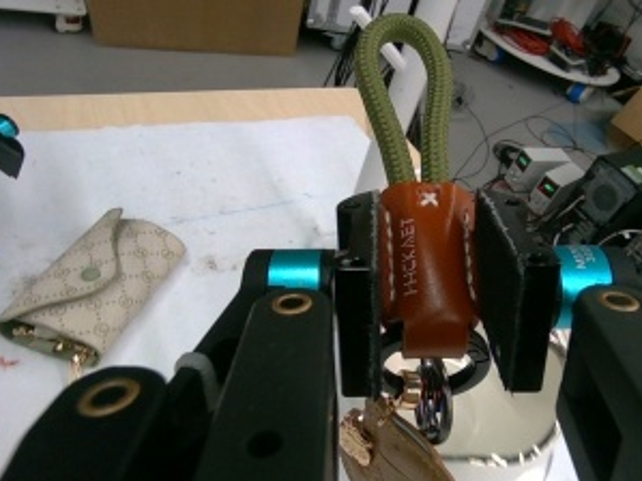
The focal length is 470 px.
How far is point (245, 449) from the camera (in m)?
0.05
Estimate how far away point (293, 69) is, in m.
2.02
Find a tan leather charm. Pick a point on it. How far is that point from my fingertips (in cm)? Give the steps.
Where the fingertips would meet: pixel (427, 284), depth ≈ 11.2 cm
Tan leather charm: pixel (426, 209), depth ≈ 11.2 cm
Ahead = object depth − fingertip depth = 11.2 − 11.2 = 0.0 cm
Right of the fingertips ≈ 0.0 cm
Down from the fingertips ≈ -1.8 cm
Total distance = √(ahead² + right² + down²) = √(0.0² + 0.0² + (-1.8)²) = 1.8 cm
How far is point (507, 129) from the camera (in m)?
2.23
